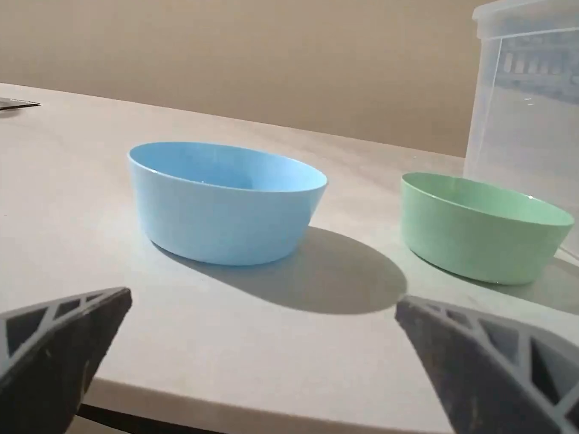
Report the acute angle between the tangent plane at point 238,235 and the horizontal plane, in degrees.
~77°
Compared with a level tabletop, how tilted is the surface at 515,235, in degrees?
~77°
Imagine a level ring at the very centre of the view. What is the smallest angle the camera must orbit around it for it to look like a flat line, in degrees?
~18°
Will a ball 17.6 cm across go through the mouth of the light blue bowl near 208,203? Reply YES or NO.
NO
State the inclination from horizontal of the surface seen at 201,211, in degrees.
~75°
